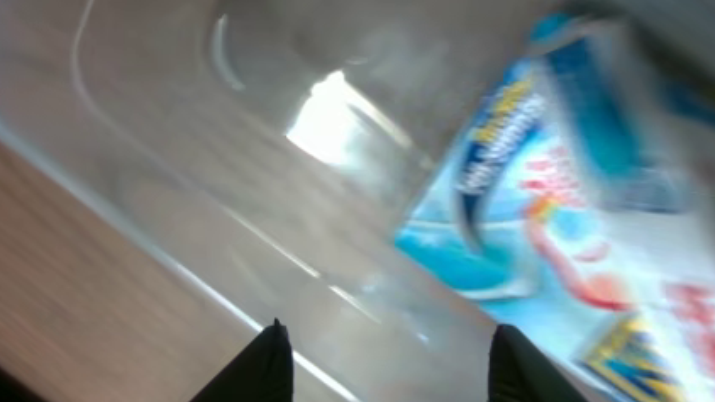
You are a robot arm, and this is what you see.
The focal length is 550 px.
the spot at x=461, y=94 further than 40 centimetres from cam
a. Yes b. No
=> b
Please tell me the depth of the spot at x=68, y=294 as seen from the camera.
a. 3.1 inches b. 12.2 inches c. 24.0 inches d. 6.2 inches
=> b
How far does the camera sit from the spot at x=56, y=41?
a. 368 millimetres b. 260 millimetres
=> b
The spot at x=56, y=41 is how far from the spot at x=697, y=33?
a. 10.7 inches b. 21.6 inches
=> a
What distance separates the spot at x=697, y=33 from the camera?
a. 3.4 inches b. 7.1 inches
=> b
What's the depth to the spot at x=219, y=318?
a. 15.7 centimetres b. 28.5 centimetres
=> b
